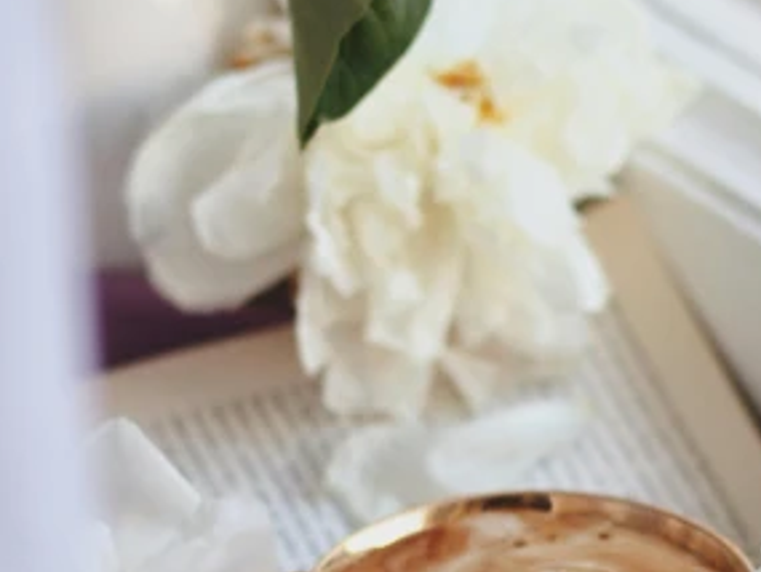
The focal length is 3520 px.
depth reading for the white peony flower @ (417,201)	90.7 centimeters
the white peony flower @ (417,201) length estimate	14.6 centimeters
